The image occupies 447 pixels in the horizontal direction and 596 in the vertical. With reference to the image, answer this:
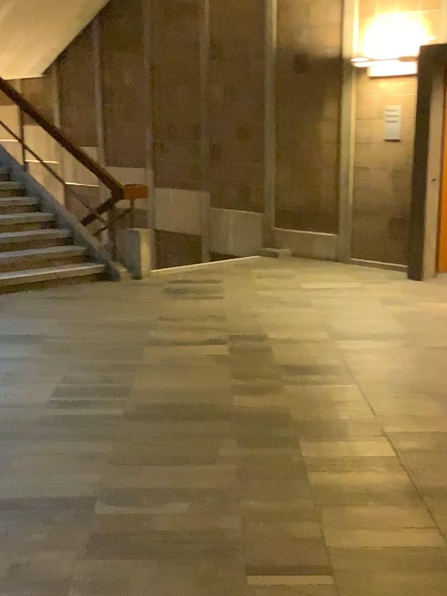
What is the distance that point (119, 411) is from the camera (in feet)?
15.1

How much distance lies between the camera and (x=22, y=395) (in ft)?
16.1

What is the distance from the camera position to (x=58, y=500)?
11.7 ft

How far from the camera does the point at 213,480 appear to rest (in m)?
3.75

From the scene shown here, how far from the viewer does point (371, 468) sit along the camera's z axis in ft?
12.7

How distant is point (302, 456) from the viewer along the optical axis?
13.2ft

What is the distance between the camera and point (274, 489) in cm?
367

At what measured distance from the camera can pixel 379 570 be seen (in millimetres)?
2987
